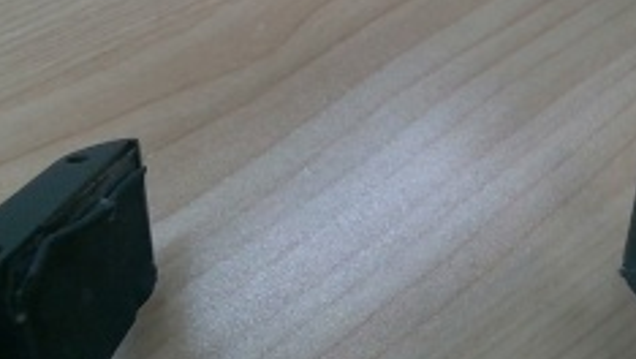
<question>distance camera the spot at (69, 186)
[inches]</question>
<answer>Approx. 3.2 inches.</answer>
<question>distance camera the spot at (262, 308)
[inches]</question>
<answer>Approx. 4.1 inches.</answer>
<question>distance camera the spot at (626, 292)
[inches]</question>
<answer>Approx. 4.1 inches.</answer>
